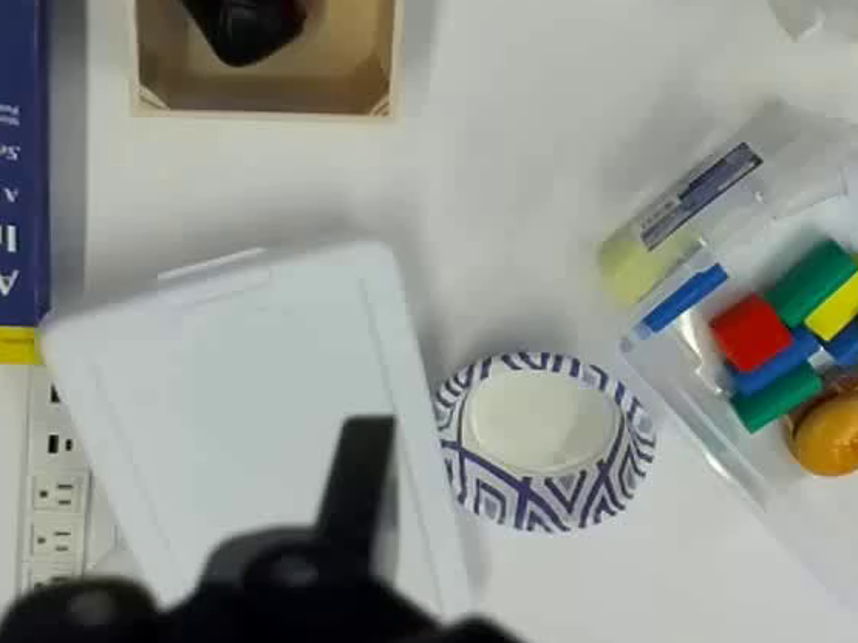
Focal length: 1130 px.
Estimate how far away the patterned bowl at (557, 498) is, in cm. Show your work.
True span ~ 14.8 cm
Edge pixels: (447, 465), (651, 416)
Span in the image = sqrt((651 - 447)**2 + (465 - 416)**2) = 210 px
Distance = focal length * true span / span in the image = 1130 * 14.8 / 210 = 79.6 cm
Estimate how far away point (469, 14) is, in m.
0.639
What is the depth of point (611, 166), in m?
0.709
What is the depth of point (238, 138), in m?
0.648
